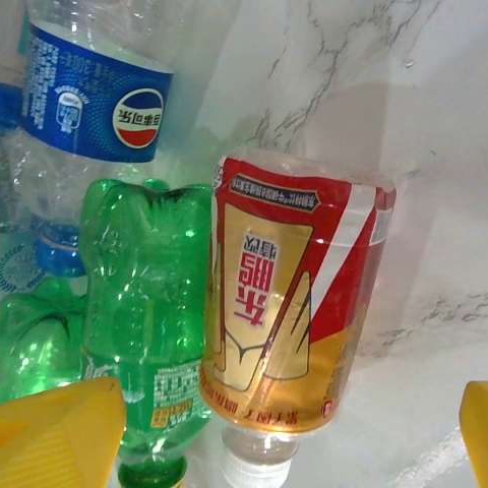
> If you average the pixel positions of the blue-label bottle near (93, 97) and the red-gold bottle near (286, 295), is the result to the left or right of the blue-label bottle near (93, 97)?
right
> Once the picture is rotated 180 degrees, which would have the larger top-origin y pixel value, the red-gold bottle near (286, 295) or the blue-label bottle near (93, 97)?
the blue-label bottle
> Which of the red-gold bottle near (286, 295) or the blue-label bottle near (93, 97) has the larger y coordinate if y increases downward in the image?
the red-gold bottle
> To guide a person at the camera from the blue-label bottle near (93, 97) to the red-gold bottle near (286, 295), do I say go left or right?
right
